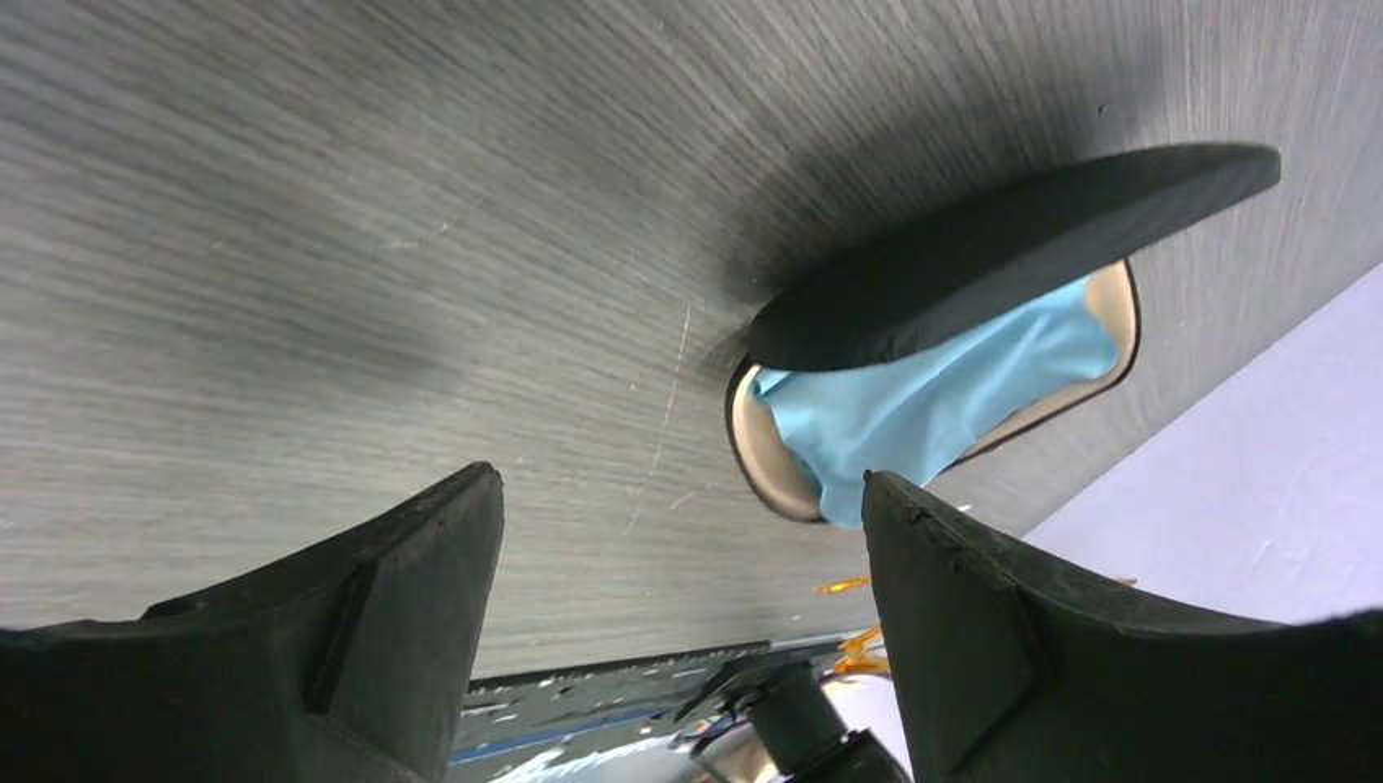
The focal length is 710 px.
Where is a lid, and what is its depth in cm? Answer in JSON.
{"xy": [919, 284], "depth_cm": 16.0}
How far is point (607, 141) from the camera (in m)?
0.133
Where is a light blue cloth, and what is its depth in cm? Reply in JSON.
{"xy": [901, 415], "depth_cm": 21.4}
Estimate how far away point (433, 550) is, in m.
0.109
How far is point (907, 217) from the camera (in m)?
0.201
